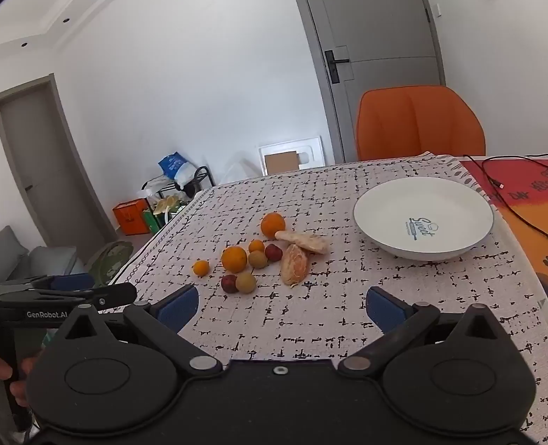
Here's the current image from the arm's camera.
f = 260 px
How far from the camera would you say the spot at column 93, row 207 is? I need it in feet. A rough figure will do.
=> About 8 ft
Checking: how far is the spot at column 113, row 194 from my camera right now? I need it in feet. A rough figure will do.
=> About 8 ft
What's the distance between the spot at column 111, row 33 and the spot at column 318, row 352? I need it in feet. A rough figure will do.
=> About 9 ft
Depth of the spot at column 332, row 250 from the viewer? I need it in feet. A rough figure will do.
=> About 1 ft
